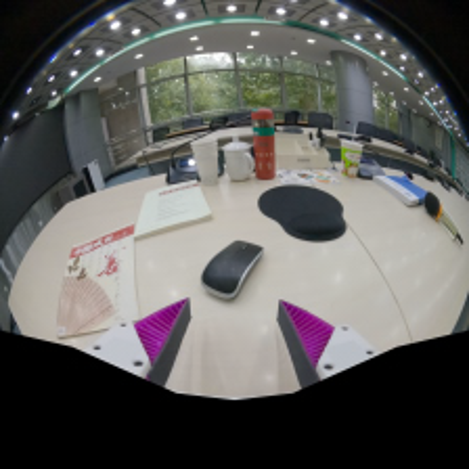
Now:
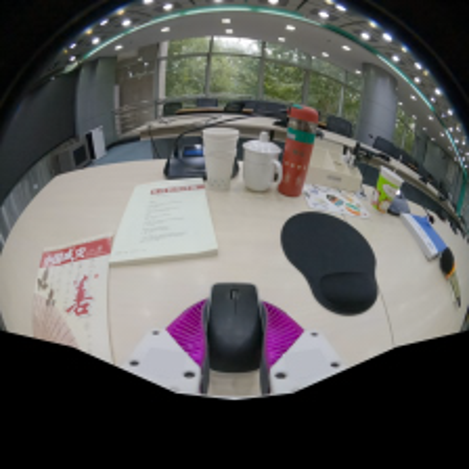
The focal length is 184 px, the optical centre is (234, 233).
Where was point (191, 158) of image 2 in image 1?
[186, 167]
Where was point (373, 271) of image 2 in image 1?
[340, 213]
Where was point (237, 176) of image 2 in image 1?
[224, 174]
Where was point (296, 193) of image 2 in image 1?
[270, 176]
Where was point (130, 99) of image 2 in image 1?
[119, 130]
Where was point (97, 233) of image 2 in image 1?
[120, 226]
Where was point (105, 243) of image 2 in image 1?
[129, 229]
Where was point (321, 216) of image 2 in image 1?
[291, 186]
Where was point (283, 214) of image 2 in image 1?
[260, 190]
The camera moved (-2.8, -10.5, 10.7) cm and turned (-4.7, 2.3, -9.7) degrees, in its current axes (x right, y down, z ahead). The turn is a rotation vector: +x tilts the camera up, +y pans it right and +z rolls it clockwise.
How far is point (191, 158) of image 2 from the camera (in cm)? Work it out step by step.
Same point in image 1: (186, 167)
Lens distortion: too large to triangulate
Depth ≈ 49.3 cm
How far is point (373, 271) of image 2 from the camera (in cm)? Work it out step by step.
Same point in image 1: (340, 213)
Lens distortion: too large to triangulate
Depth ≈ 26.2 cm
